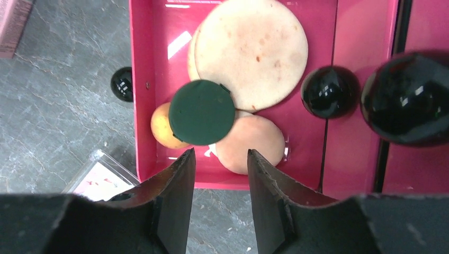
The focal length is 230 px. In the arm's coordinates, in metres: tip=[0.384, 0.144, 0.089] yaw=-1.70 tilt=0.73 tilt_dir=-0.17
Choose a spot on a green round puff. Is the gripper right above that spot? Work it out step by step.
Green round puff: at (201, 111)
Where the gripper would land: (219, 140)
Gap right in the image ≈ -0.013 m
Gap up in the image ≈ 0.025 m
Image right, in the arm's axes = (cos(yaw), sin(yaw)) = (cos(-1.70), sin(-1.70)) = (-0.129, -0.992)
Image up, in the arm's axes = (-sin(yaw), cos(yaw)) = (0.992, -0.129)
Move = gap right · image right + gap up · image up = -0.013 · (-0.129, -0.992) + 0.025 · (0.992, -0.129) = (0.026, 0.010) m
Target = tip + move = (0.384, 0.144) + (0.026, 0.010) = (0.410, 0.154) m
Length of the move = √(0.026² + 0.010²) = 0.028 m
Lined up (within 0.02 m)? 0.028 ≥ 0.02, so no
